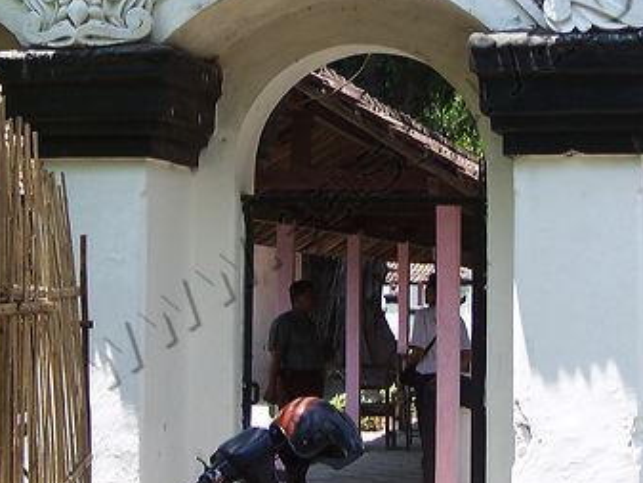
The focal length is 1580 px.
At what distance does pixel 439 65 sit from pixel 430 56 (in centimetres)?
7

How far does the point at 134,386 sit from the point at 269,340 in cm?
410

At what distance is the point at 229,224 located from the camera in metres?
7.48

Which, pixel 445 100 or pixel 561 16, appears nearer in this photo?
pixel 561 16

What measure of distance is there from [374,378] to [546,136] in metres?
9.86

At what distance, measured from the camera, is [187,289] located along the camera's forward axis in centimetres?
724

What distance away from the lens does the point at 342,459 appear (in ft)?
17.6

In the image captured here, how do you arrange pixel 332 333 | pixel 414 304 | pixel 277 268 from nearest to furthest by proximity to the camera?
pixel 277 268 < pixel 332 333 < pixel 414 304

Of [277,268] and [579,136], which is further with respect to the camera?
[277,268]

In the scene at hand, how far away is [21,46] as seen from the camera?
6811 mm

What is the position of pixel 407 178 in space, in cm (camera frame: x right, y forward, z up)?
(68, 1251, 50)

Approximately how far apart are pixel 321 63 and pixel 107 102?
156 centimetres

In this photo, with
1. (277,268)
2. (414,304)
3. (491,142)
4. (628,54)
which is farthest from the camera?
(414,304)

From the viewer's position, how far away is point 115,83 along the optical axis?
21.7 feet

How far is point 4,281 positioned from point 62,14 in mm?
2842

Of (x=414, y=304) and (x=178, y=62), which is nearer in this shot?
(x=178, y=62)

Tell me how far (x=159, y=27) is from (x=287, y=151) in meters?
4.60

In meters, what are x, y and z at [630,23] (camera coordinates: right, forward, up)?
(1.20, 6.08, 0.85)

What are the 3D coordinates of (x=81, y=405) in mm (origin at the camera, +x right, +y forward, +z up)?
(-773, 5164, -525)

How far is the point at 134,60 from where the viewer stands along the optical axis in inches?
258

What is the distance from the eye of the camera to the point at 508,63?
616cm

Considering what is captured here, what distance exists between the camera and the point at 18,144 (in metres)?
4.27

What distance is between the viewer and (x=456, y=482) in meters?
9.35
